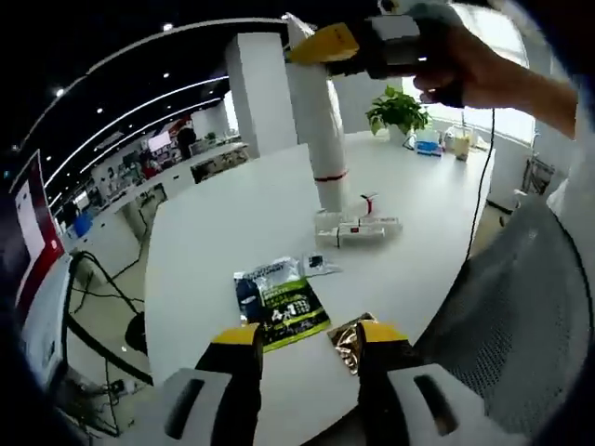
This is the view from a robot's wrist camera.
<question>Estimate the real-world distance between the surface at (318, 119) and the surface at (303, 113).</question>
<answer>Roughly 1.3 cm.</answer>
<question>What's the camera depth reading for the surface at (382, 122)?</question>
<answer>Roughly 99.5 cm.</answer>
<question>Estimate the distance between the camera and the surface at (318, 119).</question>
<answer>Roughly 13.0 cm.</answer>
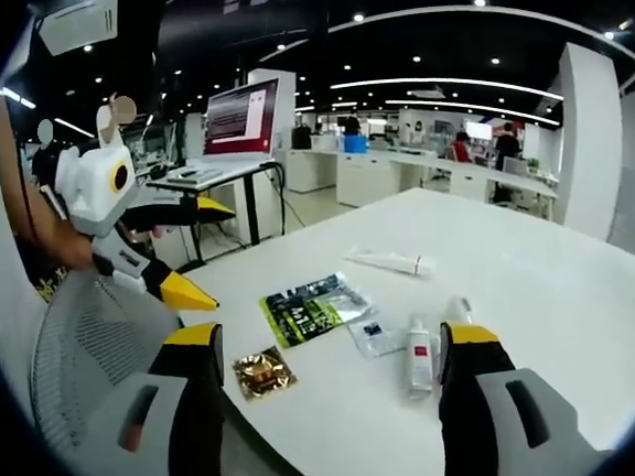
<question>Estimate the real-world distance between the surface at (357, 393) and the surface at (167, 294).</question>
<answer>Roughly 21.2 cm.</answer>
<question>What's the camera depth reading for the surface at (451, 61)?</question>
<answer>Roughly 283.1 cm.</answer>
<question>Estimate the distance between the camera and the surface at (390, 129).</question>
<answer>Roughly 476.3 cm.</answer>
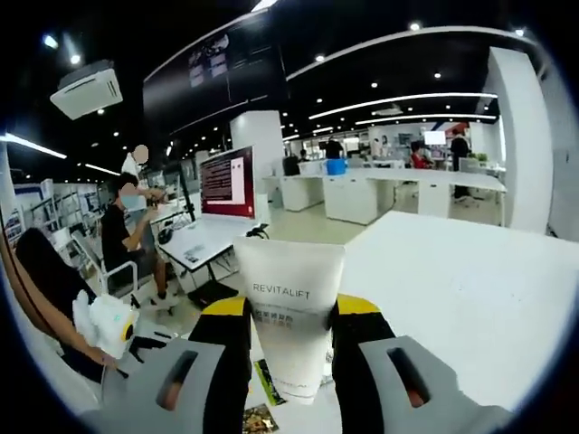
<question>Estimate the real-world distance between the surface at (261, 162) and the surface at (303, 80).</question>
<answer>Roughly 222.8 cm.</answer>
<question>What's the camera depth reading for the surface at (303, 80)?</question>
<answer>Roughly 333.9 cm.</answer>
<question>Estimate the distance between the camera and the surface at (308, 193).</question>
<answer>Roughly 392.6 cm.</answer>
